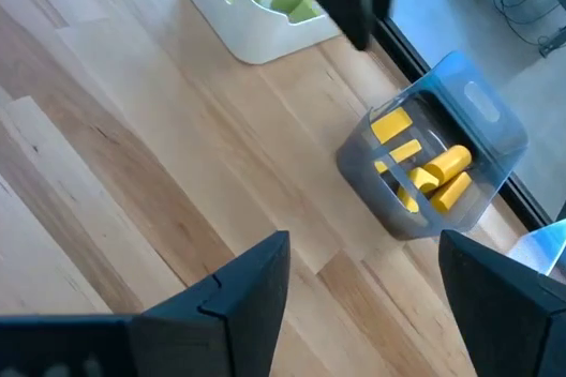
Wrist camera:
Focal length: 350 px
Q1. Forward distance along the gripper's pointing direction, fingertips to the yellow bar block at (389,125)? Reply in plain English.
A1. 0.295 meters ahead.

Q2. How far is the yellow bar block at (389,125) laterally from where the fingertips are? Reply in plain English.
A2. 0.050 meters right, approximately.

